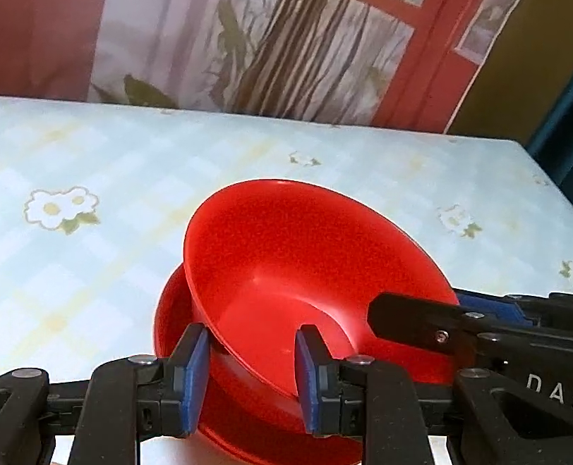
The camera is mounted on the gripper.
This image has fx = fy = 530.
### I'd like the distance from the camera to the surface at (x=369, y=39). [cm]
47.3

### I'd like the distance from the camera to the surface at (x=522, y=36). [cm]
54.3

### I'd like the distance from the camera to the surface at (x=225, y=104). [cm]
50.3

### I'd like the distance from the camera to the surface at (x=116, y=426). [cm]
7.7

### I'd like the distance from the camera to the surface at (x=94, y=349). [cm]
24.2

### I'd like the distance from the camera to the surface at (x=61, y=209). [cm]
29.5

